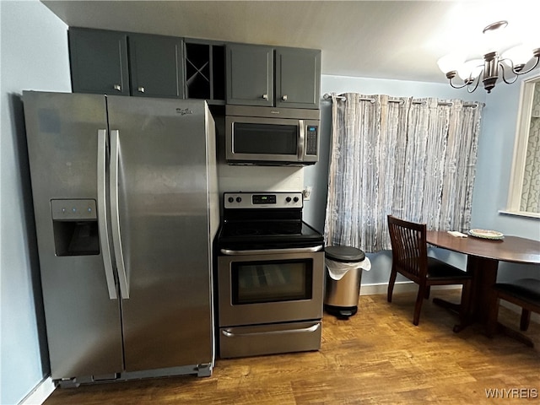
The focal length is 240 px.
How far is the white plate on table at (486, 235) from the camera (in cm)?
222.1
